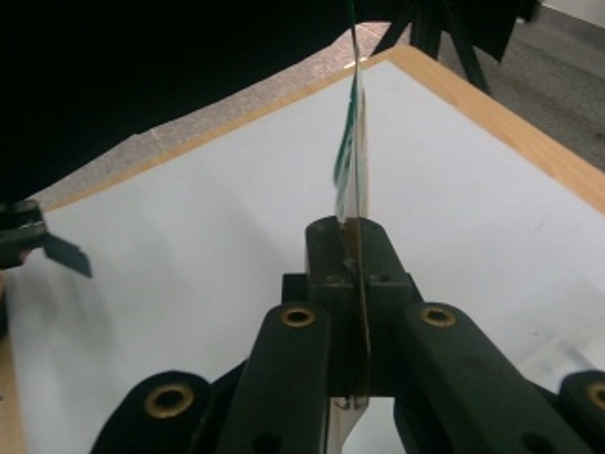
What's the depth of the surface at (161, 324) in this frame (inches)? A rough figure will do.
Its depth is about 14 inches.
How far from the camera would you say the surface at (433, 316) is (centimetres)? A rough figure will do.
It's about 7 centimetres away.
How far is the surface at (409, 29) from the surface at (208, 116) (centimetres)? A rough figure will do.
My estimate is 81 centimetres.
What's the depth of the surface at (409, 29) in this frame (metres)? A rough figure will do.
About 1.48 metres.
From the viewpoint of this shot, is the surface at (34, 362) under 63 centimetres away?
Yes.
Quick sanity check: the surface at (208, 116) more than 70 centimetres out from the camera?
Yes.
